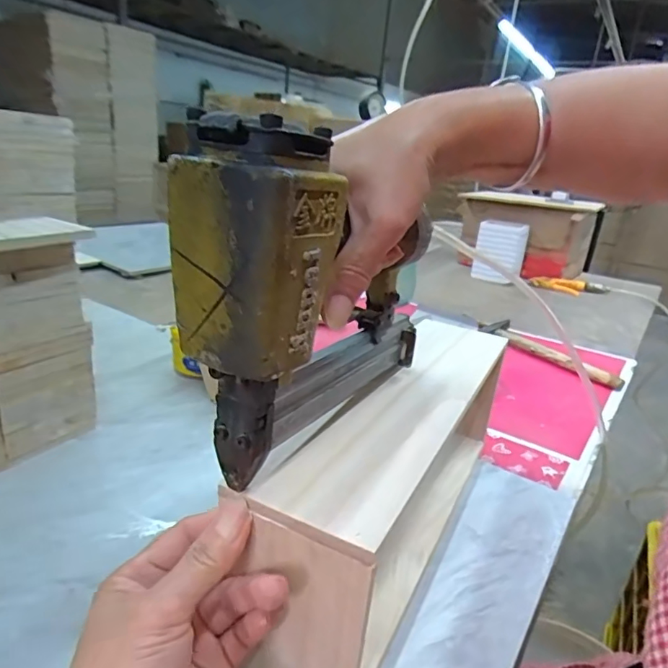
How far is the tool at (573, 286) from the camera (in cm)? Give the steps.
Edges: (529, 284), (608, 289)
Physical span across the line of sight ≈ 20.8 cm
Span in pixels = √((608 - 529)² + (289 - 284)²) = 79 px
Focal length ≈ 510 px
Distance = focal length × physical span / span in pixels = 510 × 20.8 / 79 = 134.3 cm
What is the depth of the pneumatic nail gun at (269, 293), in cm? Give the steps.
Edges: (235, 114), (238, 492)
Physical span across the line of sight ≈ 20.7 cm
Span in pixels = √((238 - 235)² + (492 - 114)²) = 378 px
Distance = focal length × physical span / span in pixels = 510 × 20.7 / 378 = 27.9 cm
